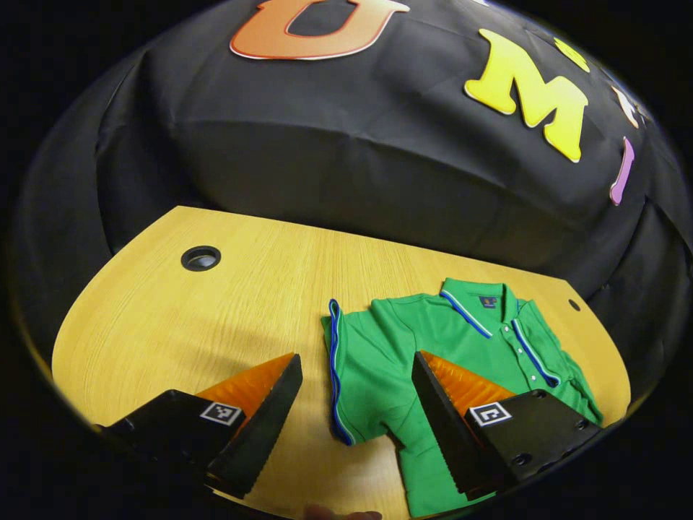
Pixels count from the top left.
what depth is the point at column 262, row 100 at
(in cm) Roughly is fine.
Maybe 25 cm.

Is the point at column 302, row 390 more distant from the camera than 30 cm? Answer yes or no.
No

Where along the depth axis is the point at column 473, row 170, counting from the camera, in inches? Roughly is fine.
I'd estimate 13 in.

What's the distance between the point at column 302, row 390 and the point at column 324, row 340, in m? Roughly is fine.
I get 0.06 m.

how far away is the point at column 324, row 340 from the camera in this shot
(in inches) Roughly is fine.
Roughly 8 in from the viewpoint.

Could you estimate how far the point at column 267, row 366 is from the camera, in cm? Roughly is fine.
It's about 12 cm away.

